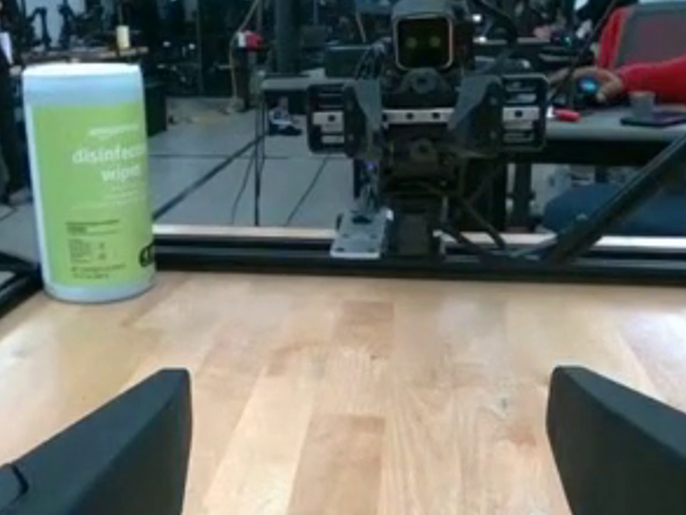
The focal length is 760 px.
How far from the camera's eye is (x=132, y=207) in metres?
0.688

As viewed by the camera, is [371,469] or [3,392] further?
[3,392]

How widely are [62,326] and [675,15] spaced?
241.2cm

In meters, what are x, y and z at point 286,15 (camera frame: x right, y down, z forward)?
(-0.103, -0.433, 1.353)

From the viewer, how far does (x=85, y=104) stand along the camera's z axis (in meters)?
0.639

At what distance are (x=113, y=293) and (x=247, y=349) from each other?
170 millimetres

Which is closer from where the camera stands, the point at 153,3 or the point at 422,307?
the point at 422,307

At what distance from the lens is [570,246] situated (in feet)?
2.488

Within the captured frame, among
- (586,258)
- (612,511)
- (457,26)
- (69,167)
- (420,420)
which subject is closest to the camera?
(612,511)

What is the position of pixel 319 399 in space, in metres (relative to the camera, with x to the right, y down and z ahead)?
(-0.017, 0.098, 0.525)

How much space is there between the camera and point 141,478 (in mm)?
81

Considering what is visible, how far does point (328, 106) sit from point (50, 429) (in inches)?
12.46

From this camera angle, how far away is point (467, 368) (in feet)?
1.879

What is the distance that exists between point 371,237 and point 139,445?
0.743m

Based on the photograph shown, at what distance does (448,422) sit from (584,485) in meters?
0.408

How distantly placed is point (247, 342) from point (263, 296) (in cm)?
10.7

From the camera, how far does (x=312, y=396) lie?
52.5 cm

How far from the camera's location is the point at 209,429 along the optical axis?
481 millimetres

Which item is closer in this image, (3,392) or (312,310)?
(3,392)

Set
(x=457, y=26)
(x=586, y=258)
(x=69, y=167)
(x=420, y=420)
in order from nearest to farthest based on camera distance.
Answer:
(x=420, y=420), (x=457, y=26), (x=69, y=167), (x=586, y=258)

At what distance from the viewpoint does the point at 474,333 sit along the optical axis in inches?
25.07

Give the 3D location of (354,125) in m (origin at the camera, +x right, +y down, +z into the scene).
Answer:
(0.008, -0.102, 0.591)

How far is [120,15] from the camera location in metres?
5.351
